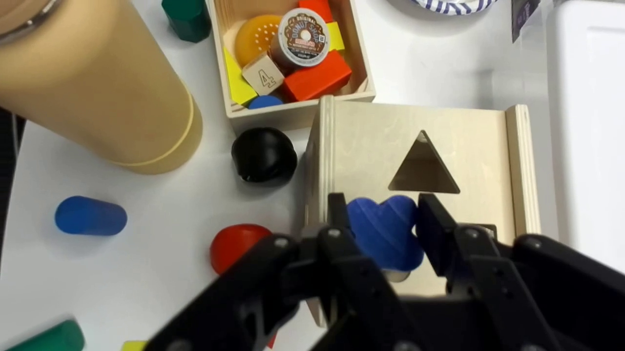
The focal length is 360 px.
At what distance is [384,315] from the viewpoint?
0.080 meters

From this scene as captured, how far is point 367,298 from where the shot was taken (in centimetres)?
8.7

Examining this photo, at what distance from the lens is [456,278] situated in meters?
0.112

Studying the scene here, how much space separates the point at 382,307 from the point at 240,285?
39 mm

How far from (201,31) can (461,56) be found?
286 millimetres

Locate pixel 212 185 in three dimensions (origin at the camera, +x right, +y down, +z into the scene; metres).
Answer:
(-0.101, 0.009, 0.353)

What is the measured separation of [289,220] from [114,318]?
0.180 metres

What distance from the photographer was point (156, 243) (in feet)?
1.107

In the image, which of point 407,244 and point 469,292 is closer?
point 469,292

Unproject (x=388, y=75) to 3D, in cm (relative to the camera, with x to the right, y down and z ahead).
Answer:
(8.1, -11.2, 39.4)

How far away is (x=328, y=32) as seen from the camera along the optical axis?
0.334m

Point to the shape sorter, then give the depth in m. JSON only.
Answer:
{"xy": [366, 146], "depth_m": 0.231}

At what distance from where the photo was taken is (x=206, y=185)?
352mm

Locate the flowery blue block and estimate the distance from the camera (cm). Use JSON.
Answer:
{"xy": [383, 234], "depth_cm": 16.7}

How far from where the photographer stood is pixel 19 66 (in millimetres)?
151

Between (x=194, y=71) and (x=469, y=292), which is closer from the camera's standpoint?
(x=469, y=292)

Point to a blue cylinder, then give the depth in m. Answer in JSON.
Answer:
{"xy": [91, 215], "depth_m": 0.274}

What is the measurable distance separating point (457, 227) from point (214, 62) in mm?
323

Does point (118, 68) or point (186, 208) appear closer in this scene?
point (118, 68)

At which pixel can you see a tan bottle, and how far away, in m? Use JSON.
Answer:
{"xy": [122, 98], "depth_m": 0.206}

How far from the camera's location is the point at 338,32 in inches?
14.28
